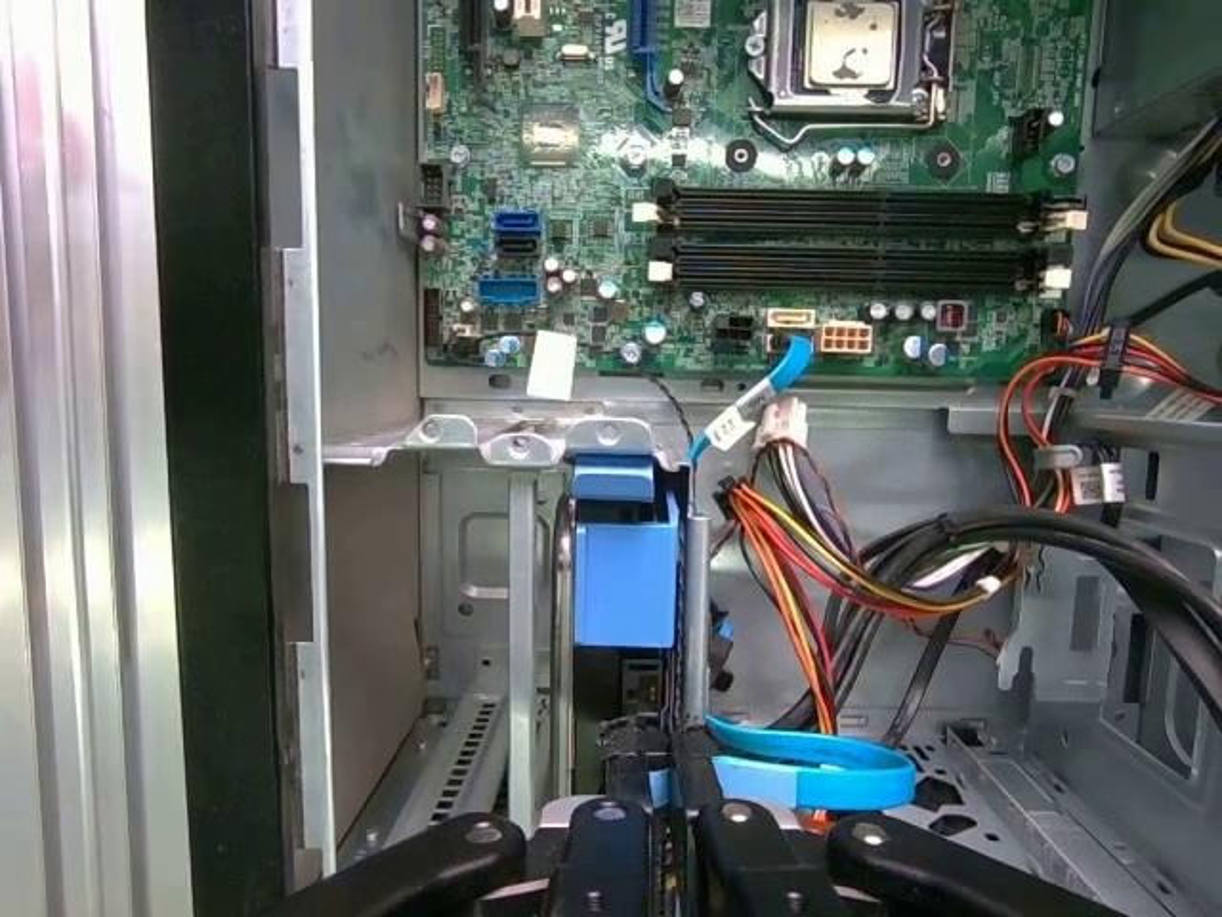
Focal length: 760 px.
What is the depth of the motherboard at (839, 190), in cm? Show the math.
Actual size ≈ 24.6 cm
Edge pixels: (419, 190), (1075, 190)
Size in pixels = 1075 - 419 = 656 px
Distance from the camera = focal length × actual size / size in pixels = 760 × 24.6 / 656 = 28.5 cm
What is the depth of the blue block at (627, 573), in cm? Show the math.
Actual size ≈ 2.6 cm
Edge pixels: (627, 524), (627, 646)
Size in pixels = 646 - 524 = 122 px
Distance from the camera = focal length × actual size / size in pixels = 760 × 2.6 / 122 = 16.2 cm
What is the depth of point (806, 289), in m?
0.28
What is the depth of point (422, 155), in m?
0.29
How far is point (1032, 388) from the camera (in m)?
0.27
